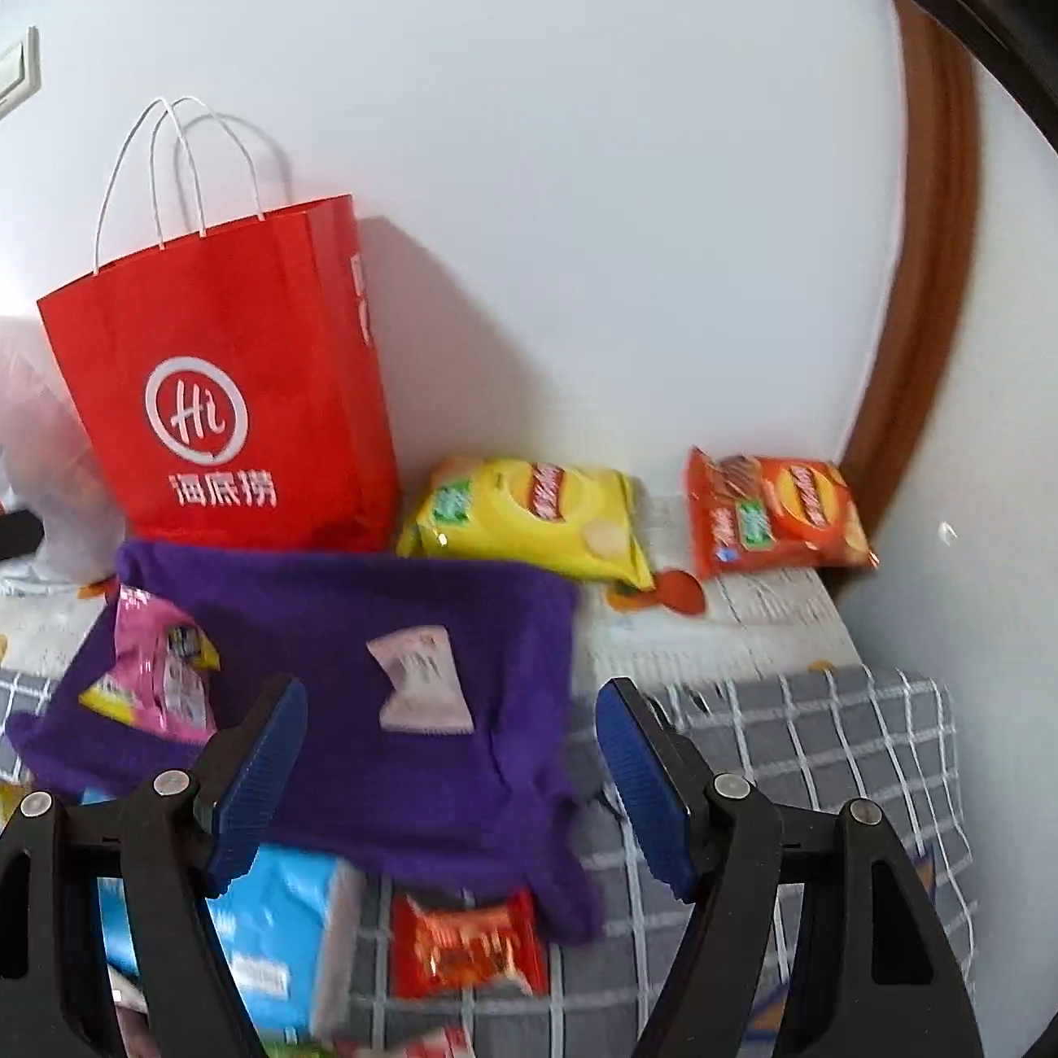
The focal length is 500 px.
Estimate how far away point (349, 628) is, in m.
0.34
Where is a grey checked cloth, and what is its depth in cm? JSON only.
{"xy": [809, 733], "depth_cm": 25.2}
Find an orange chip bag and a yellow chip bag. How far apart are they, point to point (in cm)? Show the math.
Orange chip bag: pixel (776, 513), depth ≈ 36.4 cm
Yellow chip bag: pixel (532, 518), depth ≈ 37.3 cm
Difference across the image ≈ 21.6 cm
Depth difference = 37.3 - 36.4 = 0.9 cm
Total distance = √(difference across the image² + depth difference²) = √(21.6² + 0.9²) = 21.6 cm
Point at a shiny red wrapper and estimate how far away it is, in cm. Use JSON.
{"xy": [467, 945], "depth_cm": 17.7}
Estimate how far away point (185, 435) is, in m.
0.31
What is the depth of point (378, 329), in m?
0.36
